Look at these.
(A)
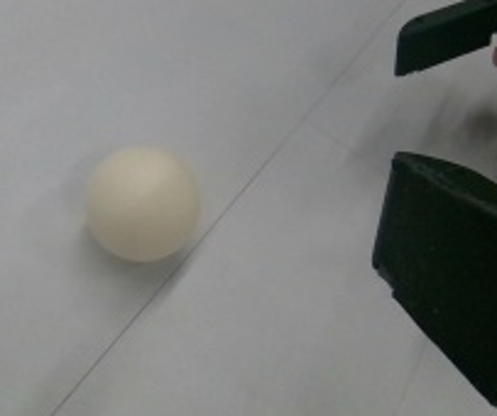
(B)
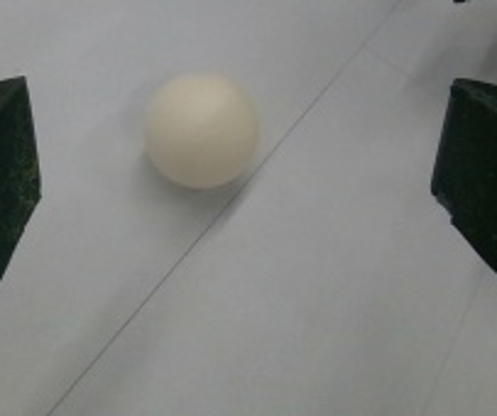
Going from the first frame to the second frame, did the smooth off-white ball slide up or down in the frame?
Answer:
Up
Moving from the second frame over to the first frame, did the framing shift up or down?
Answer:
Up
